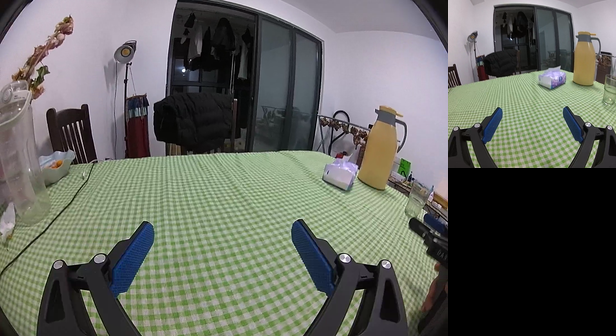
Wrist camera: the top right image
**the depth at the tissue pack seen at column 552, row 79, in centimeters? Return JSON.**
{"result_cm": 39.1}

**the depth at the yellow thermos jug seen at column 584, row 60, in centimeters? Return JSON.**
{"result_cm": 38.2}

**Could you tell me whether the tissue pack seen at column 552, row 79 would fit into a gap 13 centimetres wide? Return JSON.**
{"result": true}

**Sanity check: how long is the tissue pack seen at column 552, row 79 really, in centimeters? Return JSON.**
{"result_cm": 15.7}

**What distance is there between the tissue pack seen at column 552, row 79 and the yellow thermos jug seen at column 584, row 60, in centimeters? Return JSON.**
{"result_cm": 20.9}

